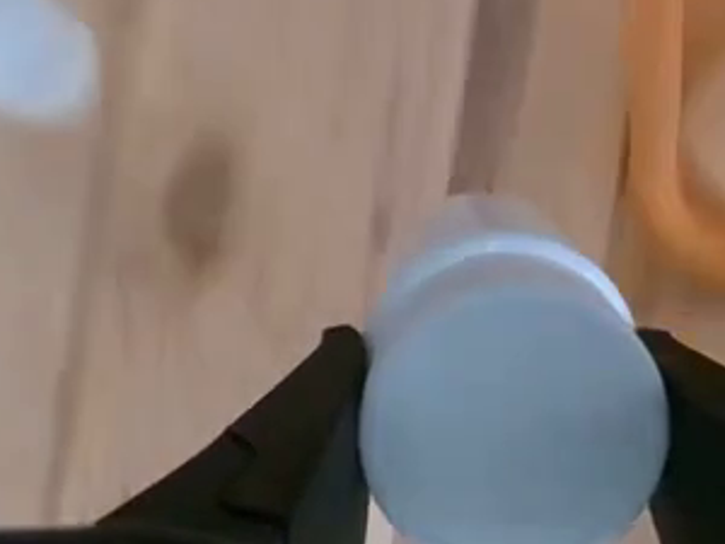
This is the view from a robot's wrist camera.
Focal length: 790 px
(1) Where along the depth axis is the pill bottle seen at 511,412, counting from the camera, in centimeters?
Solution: 8.5
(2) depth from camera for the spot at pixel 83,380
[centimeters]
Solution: 21.8
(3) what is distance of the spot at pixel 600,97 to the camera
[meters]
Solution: 0.203
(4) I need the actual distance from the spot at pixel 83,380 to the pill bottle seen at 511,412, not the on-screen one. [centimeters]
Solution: 16.1
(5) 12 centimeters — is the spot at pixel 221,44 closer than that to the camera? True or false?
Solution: false
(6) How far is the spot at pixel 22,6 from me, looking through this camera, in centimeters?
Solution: 18.0
